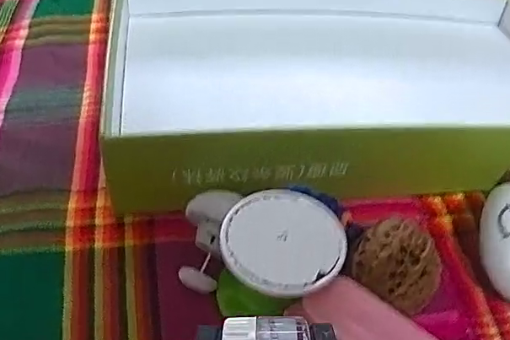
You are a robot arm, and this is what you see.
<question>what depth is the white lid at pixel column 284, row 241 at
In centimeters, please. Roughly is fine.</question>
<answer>Around 14cm</answer>
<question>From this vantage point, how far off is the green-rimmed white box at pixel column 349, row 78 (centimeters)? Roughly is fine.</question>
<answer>Around 24cm</answer>
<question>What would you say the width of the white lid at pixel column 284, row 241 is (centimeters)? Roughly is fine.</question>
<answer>Around 3cm</answer>
